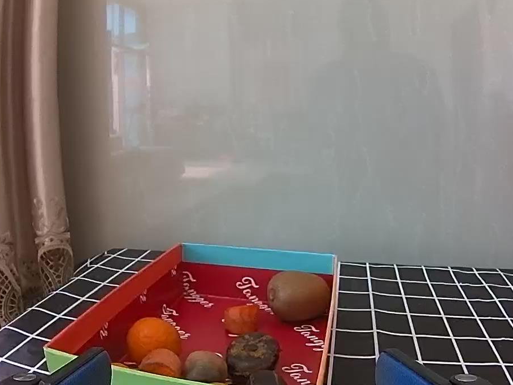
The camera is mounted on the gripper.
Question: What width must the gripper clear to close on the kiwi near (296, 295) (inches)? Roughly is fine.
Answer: About 2 in

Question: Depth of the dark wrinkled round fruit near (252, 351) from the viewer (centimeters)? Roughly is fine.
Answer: About 30 cm

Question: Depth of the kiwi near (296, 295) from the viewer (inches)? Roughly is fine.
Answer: About 15 in

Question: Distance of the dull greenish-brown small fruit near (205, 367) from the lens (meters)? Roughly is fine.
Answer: About 0.28 m

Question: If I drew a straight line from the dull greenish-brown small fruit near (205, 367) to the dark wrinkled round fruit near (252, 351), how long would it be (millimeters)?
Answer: About 41 mm

